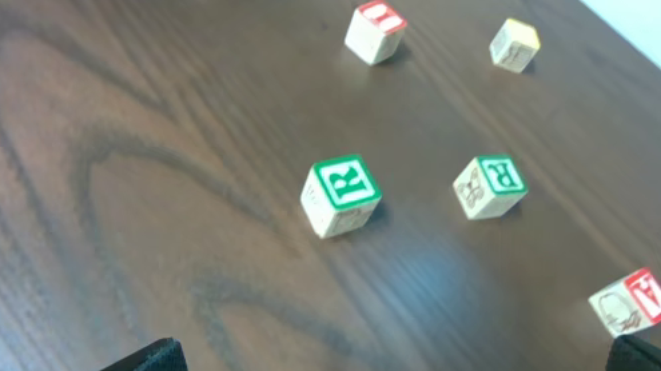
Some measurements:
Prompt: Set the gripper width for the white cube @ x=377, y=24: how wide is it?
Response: 39 millimetres

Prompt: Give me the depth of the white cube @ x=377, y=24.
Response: 305 millimetres

